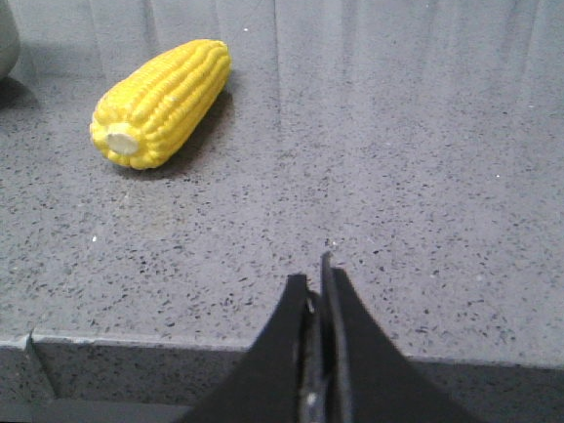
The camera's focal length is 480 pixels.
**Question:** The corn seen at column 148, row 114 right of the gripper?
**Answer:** nope

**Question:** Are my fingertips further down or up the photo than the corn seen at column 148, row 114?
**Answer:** down

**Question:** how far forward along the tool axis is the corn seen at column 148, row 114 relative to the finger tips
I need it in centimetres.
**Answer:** 16 cm

